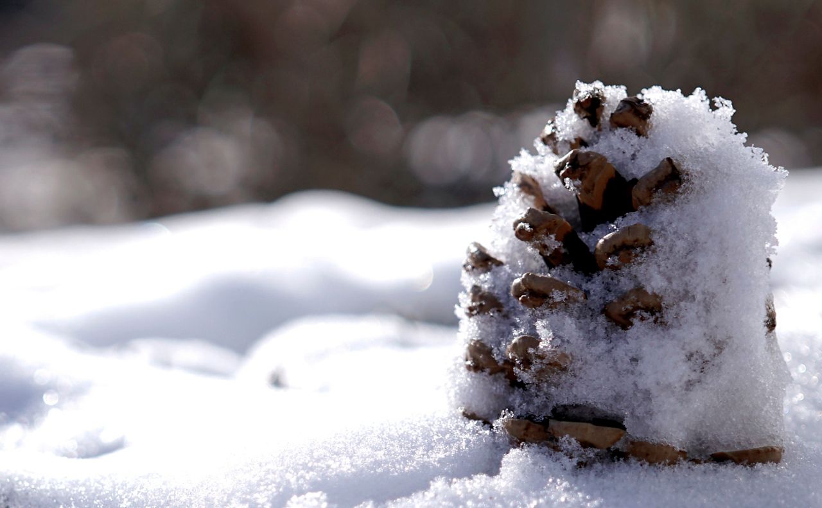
(1) Quick one: is the snow-covered pine cone near <631, 285> under 4.4 in wide? (yes/no)
Solution: Yes.
